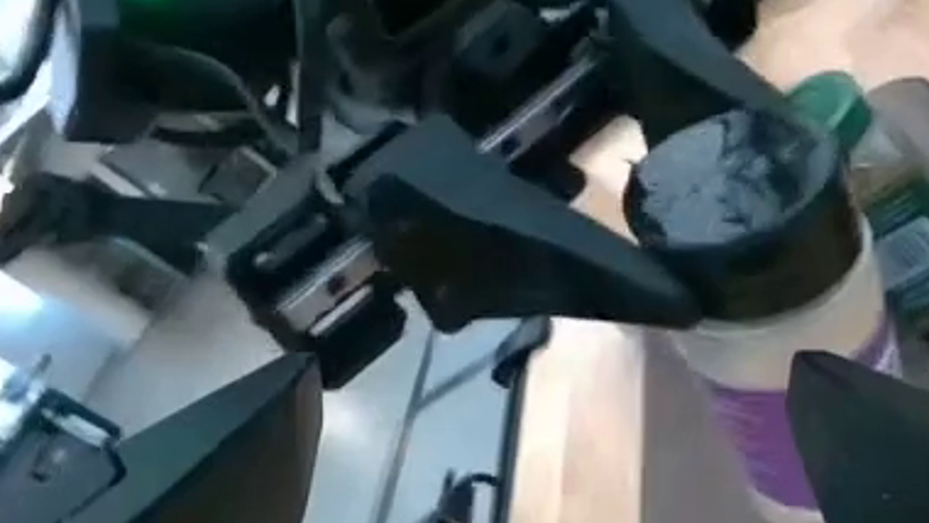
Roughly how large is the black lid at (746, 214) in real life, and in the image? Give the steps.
Real size ≈ 3.8 cm
Edge pixels: (647, 248), (844, 182)
Apparent size = √((844 − 647)² + (248 − 182)²) = 208 px
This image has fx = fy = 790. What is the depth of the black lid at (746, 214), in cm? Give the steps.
Depth = focal length × real size / apparent size = 790 × 3.8 / 208 = 14.4 cm
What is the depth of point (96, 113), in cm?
23.3
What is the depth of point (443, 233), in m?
0.19
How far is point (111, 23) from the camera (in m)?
0.22
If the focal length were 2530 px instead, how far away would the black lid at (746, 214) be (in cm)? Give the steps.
Depth = focal length × real size / apparent size = 2530 × 3.8 / 208 = 46.2 cm
